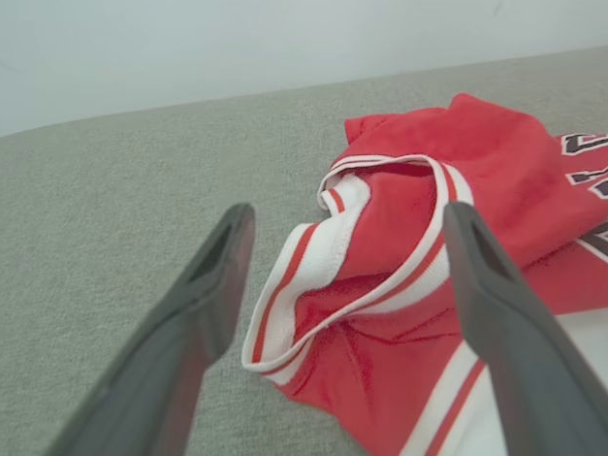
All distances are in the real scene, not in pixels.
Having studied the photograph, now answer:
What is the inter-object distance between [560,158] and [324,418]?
0.162 metres

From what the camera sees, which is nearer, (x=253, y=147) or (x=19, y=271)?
(x=19, y=271)

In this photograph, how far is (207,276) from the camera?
3.38 inches

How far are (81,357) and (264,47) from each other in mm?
440

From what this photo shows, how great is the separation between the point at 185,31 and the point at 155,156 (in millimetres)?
264

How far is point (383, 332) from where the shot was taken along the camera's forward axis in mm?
189

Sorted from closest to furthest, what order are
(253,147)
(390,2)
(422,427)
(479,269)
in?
(479,269)
(422,427)
(253,147)
(390,2)

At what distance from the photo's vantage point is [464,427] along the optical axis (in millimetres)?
169

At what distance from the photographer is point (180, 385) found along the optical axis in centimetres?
7.3

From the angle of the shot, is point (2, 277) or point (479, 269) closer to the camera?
point (479, 269)

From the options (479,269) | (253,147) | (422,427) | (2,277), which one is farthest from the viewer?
(253,147)

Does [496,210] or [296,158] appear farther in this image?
[296,158]

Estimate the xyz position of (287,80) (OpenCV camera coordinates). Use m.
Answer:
(-0.020, -0.188, 0.590)

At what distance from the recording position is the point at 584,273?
17.6cm

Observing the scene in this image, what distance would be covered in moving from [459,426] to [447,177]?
0.097 meters

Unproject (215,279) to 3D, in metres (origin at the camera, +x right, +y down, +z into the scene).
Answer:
(-0.015, 0.009, 0.084)

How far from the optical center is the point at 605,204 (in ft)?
0.591

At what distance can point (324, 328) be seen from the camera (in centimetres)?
18.6

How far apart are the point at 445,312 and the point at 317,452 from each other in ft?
0.235

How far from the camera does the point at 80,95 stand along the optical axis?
0.595m

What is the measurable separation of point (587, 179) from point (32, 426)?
26.5 cm

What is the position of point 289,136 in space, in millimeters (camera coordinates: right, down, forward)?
(-10, -68, 344)

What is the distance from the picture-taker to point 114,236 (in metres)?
0.289
